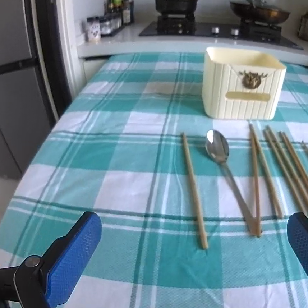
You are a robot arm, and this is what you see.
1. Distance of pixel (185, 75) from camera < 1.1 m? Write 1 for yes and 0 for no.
1
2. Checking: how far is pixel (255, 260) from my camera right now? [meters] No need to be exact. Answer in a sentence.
In this image, the depth of pixel (255, 260) is roughly 0.22 m.
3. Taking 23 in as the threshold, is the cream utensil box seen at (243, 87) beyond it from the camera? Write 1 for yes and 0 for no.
0
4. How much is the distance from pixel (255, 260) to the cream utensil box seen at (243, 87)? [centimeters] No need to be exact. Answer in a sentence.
The real-world distance between pixel (255, 260) and the cream utensil box seen at (243, 87) is approximately 32 cm.
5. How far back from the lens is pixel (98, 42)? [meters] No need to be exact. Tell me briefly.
Along the camera's viewing axis, pixel (98, 42) is 0.84 m out.
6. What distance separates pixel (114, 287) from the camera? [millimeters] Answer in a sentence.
The estimated depth of pixel (114, 287) from the camera is 217 mm.
